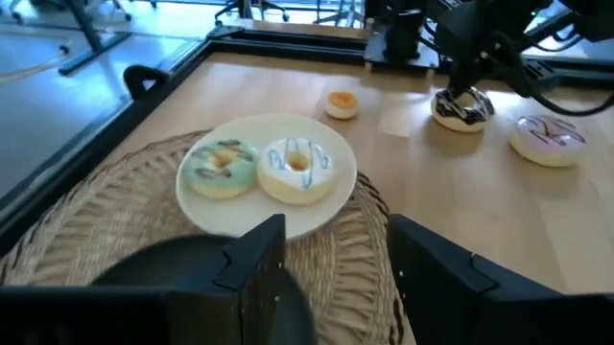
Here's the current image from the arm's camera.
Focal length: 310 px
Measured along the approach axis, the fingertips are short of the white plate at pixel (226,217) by 18.7 cm.
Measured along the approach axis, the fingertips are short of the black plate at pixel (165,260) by 12.9 cm.
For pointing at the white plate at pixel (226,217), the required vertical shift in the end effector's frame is down.
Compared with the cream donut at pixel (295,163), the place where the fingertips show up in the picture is lower.
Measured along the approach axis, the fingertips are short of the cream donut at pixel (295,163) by 22.2 cm.
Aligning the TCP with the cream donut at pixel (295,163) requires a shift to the left.
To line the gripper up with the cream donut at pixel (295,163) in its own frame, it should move 2.7 cm to the left and 4.6 cm down.
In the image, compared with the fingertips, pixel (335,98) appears higher.
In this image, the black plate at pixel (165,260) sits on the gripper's left.
